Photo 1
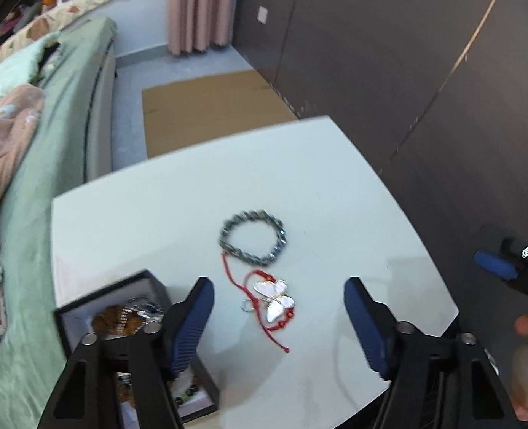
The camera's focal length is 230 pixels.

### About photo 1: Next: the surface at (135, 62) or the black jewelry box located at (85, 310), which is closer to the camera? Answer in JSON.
{"value": "black jewelry box located at (85, 310)"}

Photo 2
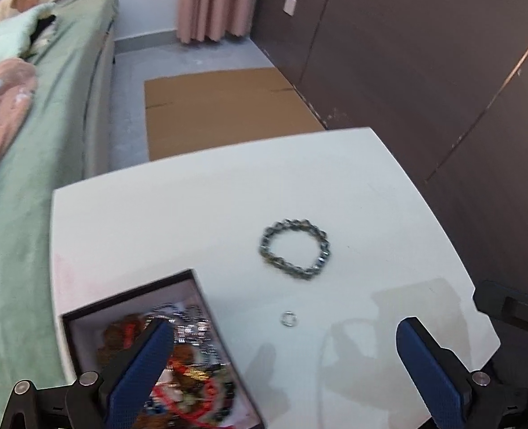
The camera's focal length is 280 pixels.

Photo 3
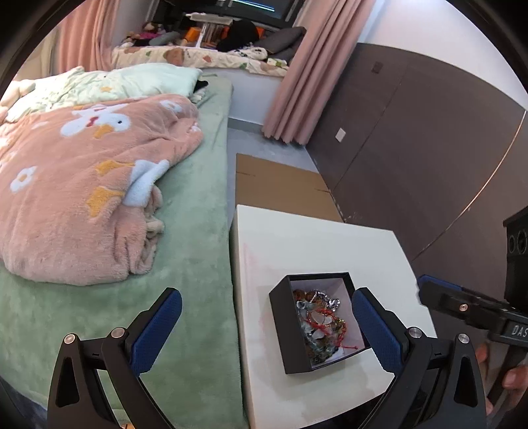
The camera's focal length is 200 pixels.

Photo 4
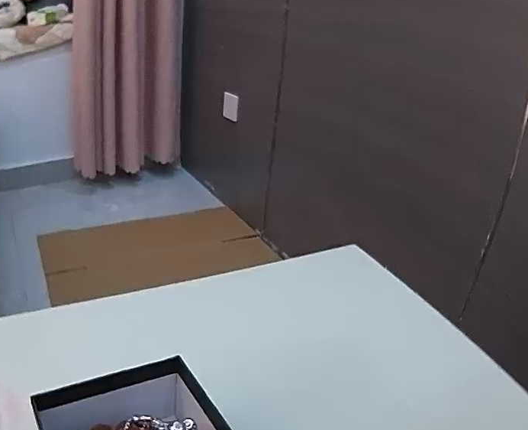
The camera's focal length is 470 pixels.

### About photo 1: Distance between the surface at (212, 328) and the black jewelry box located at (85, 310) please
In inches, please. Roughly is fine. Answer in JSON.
{"value_in": 5}

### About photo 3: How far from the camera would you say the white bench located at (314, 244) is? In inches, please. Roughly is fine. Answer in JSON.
{"value_in": 15}

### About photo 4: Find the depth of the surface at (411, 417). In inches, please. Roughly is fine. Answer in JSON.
{"value_in": 14}

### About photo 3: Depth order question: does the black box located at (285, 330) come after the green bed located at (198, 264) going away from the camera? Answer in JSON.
{"value": false}

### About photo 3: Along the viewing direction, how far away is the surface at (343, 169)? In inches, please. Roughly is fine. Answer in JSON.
{"value_in": 50}

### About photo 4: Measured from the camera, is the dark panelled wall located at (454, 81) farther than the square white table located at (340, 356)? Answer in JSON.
{"value": true}

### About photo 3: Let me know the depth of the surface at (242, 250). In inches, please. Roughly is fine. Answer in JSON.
{"value_in": 12}

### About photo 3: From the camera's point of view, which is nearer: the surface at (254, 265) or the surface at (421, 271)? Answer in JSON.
{"value": "surface at (254, 265)"}

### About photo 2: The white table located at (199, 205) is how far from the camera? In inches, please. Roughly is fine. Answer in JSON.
{"value_in": 11}

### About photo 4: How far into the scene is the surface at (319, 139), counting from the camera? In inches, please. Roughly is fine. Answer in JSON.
{"value_in": 47}

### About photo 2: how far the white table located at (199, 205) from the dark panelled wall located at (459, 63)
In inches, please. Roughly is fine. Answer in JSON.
{"value_in": 26}

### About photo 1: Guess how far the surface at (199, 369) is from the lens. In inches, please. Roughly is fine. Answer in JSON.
{"value_in": 6}

